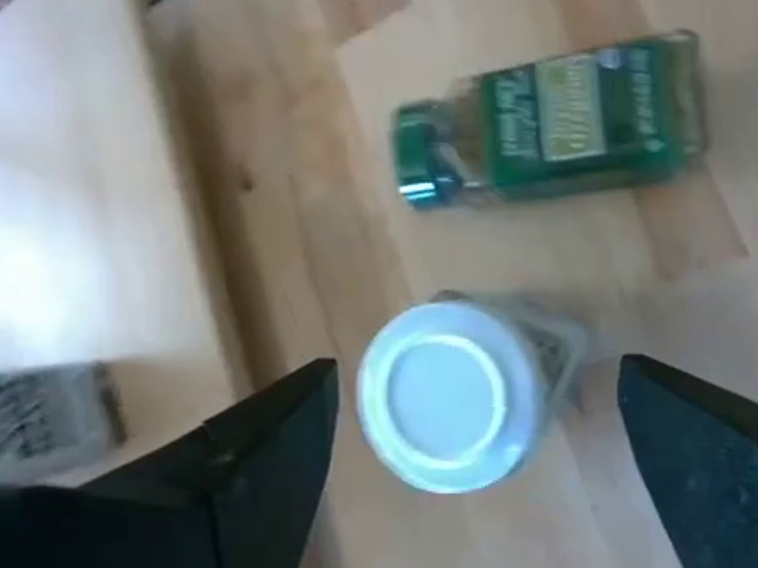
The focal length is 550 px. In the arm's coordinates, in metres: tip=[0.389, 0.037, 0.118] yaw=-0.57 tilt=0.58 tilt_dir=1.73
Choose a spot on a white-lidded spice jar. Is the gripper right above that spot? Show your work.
White-lidded spice jar: pixel (473, 360)
Going straight down, the gripper lands at: (504, 371)
Error right in the picture ≈ -0.007 m
Error up in the picture ≈ 0.003 m
Picture right, in the arm's axes = (cos(yaw), sin(yaw)) = (cos(-0.57), sin(-0.57)) = (0.842, -0.540)
Picture up, in the arm's axes = (-sin(yaw), cos(yaw)) = (0.540, 0.842)
Move = error right × picture right + error up × picture up = -0.007 × (0.842, -0.540) + 0.003 × (0.540, 0.842) = (-0.004, 0.006) m
Goal = tip + move = (0.389, 0.037) + (-0.004, 0.006) = (0.385, 0.043) m
Distance to move = √((-0.004)² + 0.006²) = 0.007 m
Lined up (within 0.02 m)? 0.007 < 0.02, so yes
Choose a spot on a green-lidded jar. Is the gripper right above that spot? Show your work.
Green-lidded jar: pixel (580, 122)
Going straight down, the gripper lands at: (504, 371)
Error right in the picture ≈ 0.009 m
Error up in the picture ≈ 0.077 m
Picture right, in the arm's axes = (cos(yaw), sin(yaw)) = (cos(-0.57), sin(-0.57)) = (0.842, -0.540)
Picture up, in the arm's axes = (-sin(yaw), cos(yaw)) = (0.540, 0.842)
Move = error right × picture right + error up × picture up = 0.009 × (0.842, -0.540) + 0.077 × (0.540, 0.842) = (0.049, 0.060) m
Goal = tip + move = (0.389, 0.037) + (0.049, 0.060) = (0.438, 0.097) m
Distance to move = √(0.049² + 0.060²) = 0.077 m
Lined up (within 0.02 m)? 0.077 ≥ 0.02, so no
